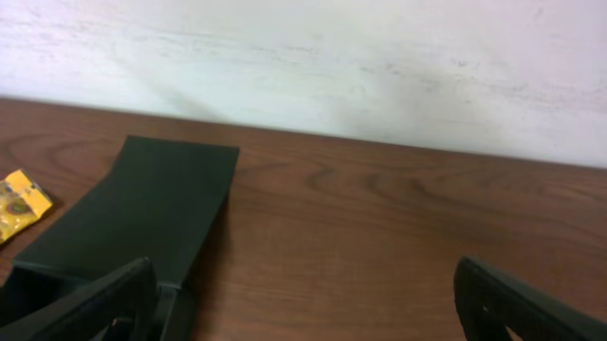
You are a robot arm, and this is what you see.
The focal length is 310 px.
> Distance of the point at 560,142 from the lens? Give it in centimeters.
50.5cm.
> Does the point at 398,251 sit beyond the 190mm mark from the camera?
Yep.
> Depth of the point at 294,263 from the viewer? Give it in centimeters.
43.2cm.
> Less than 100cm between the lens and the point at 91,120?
Yep.
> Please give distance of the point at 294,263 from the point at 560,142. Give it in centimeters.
47.9cm.
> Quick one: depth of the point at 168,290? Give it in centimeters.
34.4cm.
